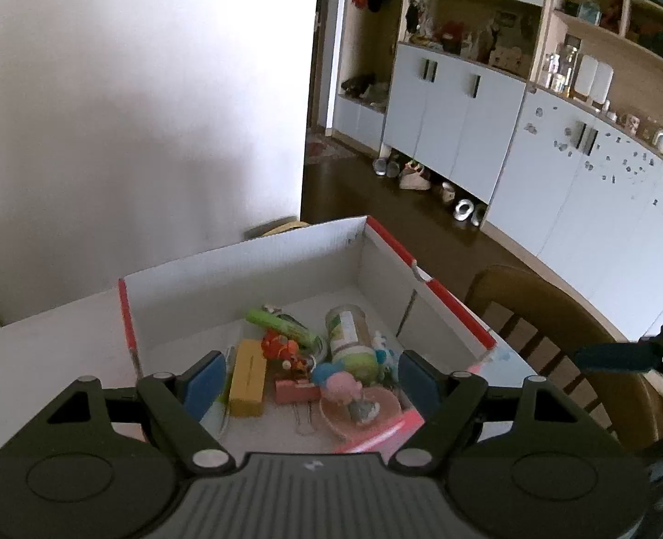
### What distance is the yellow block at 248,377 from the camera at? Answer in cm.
Roughly 30.4 cm

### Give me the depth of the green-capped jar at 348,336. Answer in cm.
Roughly 34.0 cm

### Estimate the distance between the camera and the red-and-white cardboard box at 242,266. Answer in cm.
Roughly 34.5 cm

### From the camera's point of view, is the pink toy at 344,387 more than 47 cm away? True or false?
False

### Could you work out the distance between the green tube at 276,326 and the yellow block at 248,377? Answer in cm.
Roughly 6.8 cm

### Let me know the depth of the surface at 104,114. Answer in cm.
Roughly 73.0 cm

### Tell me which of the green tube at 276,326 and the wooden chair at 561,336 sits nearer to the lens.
The green tube

